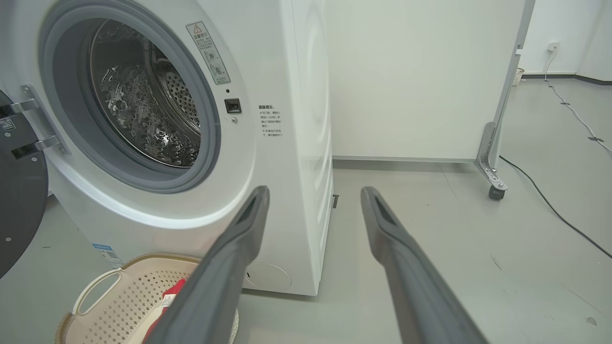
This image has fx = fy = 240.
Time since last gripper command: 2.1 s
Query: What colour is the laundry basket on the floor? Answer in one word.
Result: Beige
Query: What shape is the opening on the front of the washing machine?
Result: The opening is round.
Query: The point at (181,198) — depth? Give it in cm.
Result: The point at (181,198) is at a depth of 42.8 cm.
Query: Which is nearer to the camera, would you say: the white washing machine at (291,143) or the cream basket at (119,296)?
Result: From the camera's viewpoint, the closer of the white washing machine at (291,143) and the cream basket at (119,296) is the white washing machine.
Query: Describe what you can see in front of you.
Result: A front-loading washing machine stands with its door open on a grey floor, with a basket holding something red in front of it and a pale panel on a wheeled frame behind it.
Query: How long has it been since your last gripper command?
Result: It has been 2.1 seconds since my last gripper command.
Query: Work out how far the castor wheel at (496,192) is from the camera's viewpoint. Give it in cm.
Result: From the lens, the castor wheel at (496,192) is about 73.6 cm away.
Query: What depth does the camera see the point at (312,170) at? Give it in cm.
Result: The point at (312,170) has a depth from the camera of 42.8 cm.
